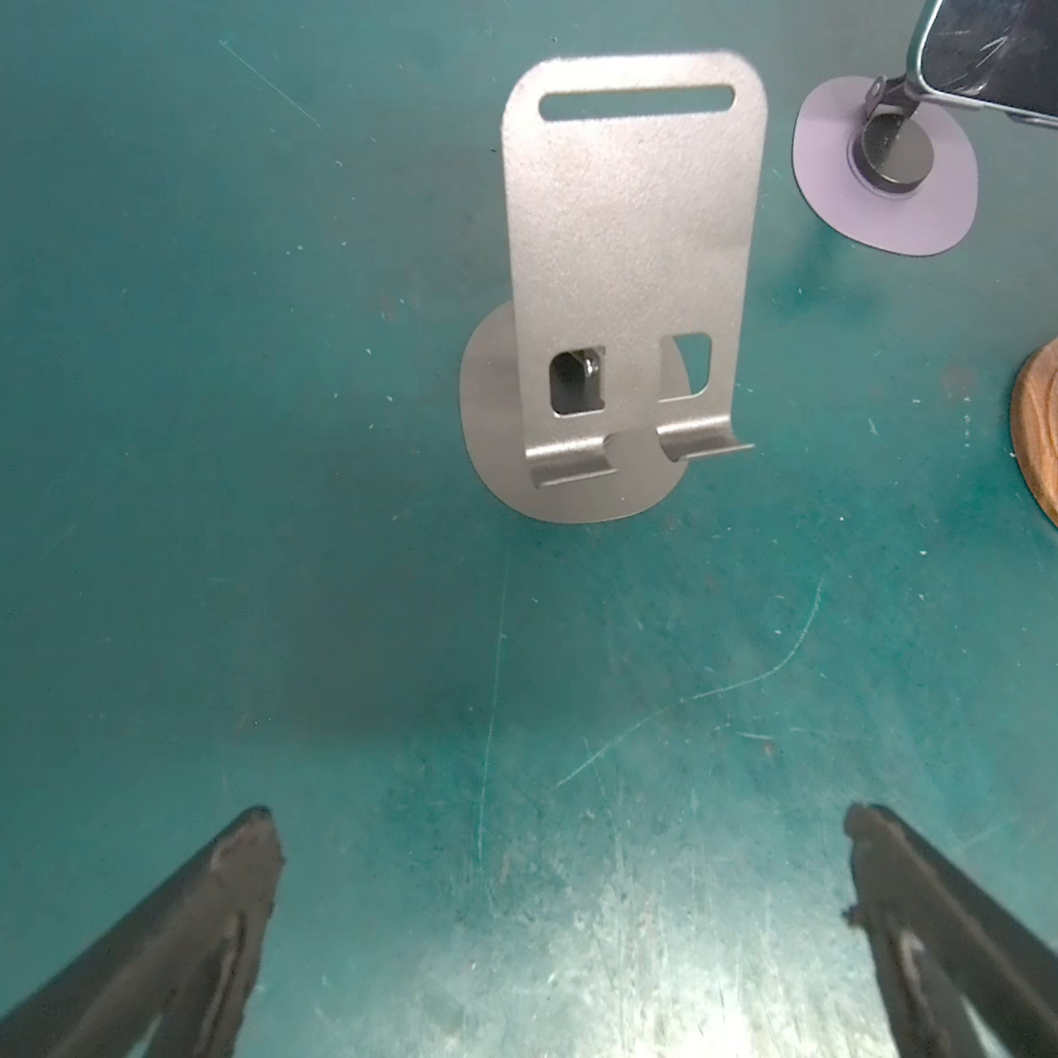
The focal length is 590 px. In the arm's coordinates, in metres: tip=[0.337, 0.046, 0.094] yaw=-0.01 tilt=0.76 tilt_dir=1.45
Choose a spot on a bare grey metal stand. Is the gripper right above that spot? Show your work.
Bare grey metal stand: at (628, 275)
Going straight down, the gripper lands at: (525, 784)
Offset right in the picture ≈ 0.018 m
Offset up in the picture ≈ 0.110 m
Picture right, in the arm's axes = (cos(yaw), sin(yaw)) = (cos(-0.01), sin(-0.01)) = (1.000, -0.010)
Picture up, in the arm's axes = (-sin(yaw), cos(yaw)) = (0.010, 1.000)
Move = offset right · picture right + offset up · picture up = 0.018 · (1.000, -0.010) + 0.110 · (0.010, 1.000) = (0.019, 0.110) m
Target = tip + move = (0.337, 0.046) + (0.019, 0.110) = (0.356, 0.156) m
Length of the move = √(0.019² + 0.110²) = 0.112 m
Lined up (within 0.02 m)? 0.112 ≥ 0.02, so no
